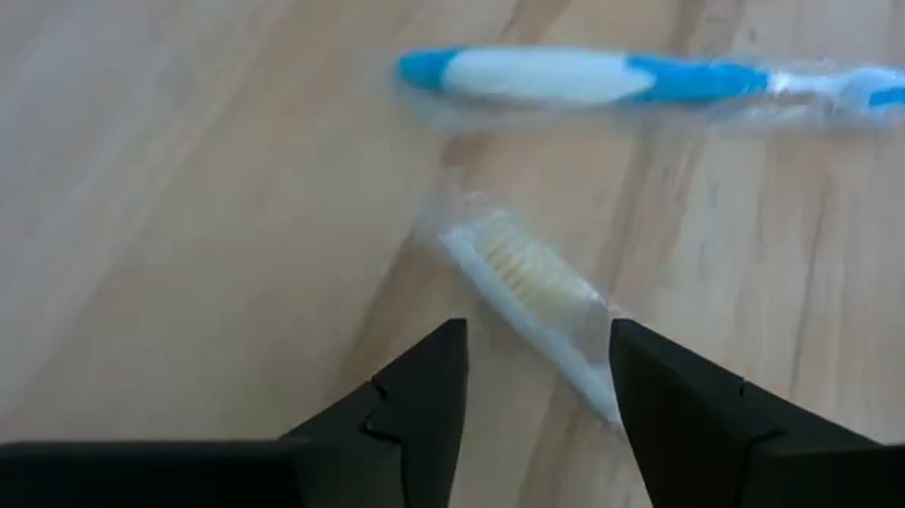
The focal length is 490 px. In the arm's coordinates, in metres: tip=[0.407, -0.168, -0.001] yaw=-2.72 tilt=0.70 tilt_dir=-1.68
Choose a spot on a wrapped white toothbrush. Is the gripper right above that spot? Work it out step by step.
Wrapped white toothbrush: at (525, 282)
Spot straight below the gripper: (534, 336)
Error right in the image ~ -0.001 m
Error up in the image ~ 0.012 m
Image right, in the arm's axes = (cos(yaw), sin(yaw)) = (cos(-2.72), sin(-2.72)) = (-0.912, -0.409)
Image up, in the arm's axes = (-sin(yaw), cos(yaw)) = (0.409, -0.912)
Move = error right * image right + error up * image up = -0.001 * (-0.912, -0.409) + 0.012 * (0.409, -0.912) = (0.006, -0.011) m
Target = tip + move = (0.407, -0.168) + (0.006, -0.011) = (0.413, -0.179) m
Length of the move = sqrt(0.006**2 + (-0.011)**2) = 0.013 m
Lined up (within 0.02 m)? 0.013 < 0.02, so yes
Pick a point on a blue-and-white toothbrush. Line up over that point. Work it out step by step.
Blue-and-white toothbrush: at (654, 81)
Spot straight below the gripper: (534, 336)
Error right in the image ~ 0.033 m
Error up in the image ~ 0.067 m
Image right, in the arm's axes = (cos(yaw), sin(yaw)) = (cos(-2.72), sin(-2.72)) = (-0.912, -0.409)
Image up, in the arm's axes = (-sin(yaw), cos(yaw)) = (0.409, -0.912)
Move = error right * image right + error up * image up = 0.033 * (-0.912, -0.409) + 0.067 * (0.409, -0.912) = (-0.003, -0.075) m
Target = tip + move = (0.407, -0.168) + (-0.003, -0.075) = (0.404, -0.243) m
Length of the move = sqrt((-0.003)**2 + (-0.075)**2) = 0.075 m
Lined up to begin with (within 0.02 m)? 0.075 >= 0.02, so no
